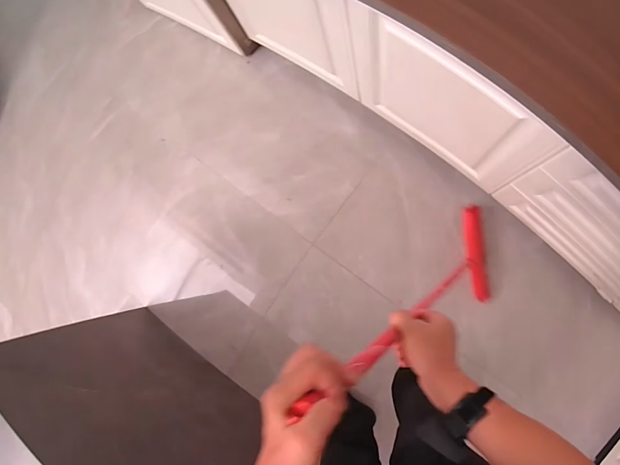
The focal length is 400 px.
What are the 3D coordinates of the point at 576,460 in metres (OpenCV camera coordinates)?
(0.270, 0.233, 0.297)

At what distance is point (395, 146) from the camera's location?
137.7 cm

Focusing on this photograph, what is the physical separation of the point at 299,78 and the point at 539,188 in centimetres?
95.1

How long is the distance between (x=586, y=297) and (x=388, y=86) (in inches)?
39.43

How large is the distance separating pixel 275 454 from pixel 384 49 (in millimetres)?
822

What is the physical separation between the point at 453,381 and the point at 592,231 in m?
0.679

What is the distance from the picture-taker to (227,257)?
1488 millimetres

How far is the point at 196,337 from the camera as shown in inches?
55.57

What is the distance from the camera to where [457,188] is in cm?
128.9

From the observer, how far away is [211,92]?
1540 mm

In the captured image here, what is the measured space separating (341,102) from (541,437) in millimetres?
1285

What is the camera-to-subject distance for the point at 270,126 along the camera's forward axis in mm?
1476

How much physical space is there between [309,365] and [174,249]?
1.283 metres

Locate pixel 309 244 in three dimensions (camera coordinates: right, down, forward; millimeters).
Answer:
(-3, 42, 1425)

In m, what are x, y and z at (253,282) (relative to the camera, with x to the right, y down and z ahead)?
(-0.212, 0.180, 1.472)

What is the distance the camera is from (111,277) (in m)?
1.524

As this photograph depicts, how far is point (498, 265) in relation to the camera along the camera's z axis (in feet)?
4.101

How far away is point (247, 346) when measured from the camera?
142.5 cm
